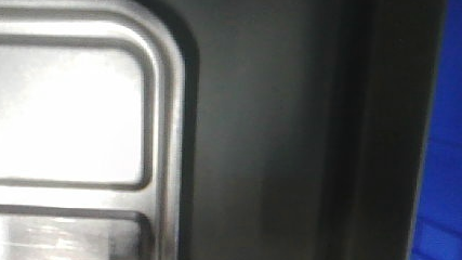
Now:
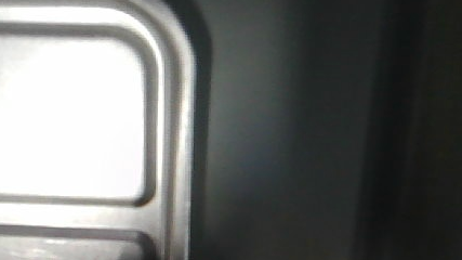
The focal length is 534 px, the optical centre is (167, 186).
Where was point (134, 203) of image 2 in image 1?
[133, 187]
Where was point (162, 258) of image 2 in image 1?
[157, 234]
